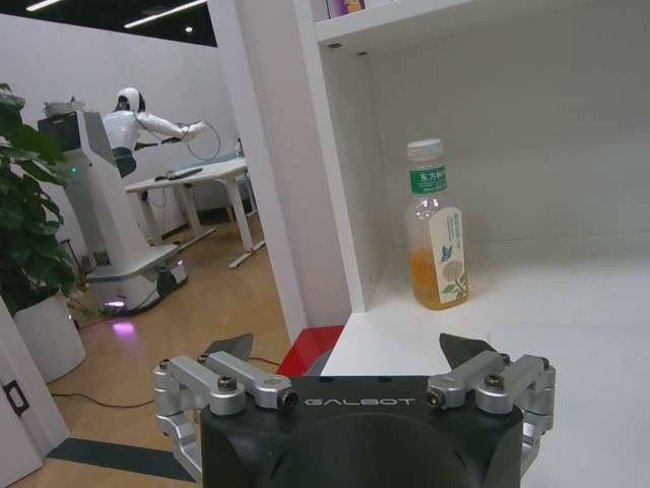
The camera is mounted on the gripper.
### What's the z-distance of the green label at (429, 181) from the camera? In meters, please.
0.457 meters

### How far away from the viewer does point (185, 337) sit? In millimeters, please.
2206 millimeters

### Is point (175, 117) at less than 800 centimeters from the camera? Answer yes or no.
Yes

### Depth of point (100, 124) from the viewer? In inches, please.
95.3 inches

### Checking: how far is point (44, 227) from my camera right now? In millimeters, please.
1884 millimeters

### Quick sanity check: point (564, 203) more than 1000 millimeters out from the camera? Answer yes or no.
No

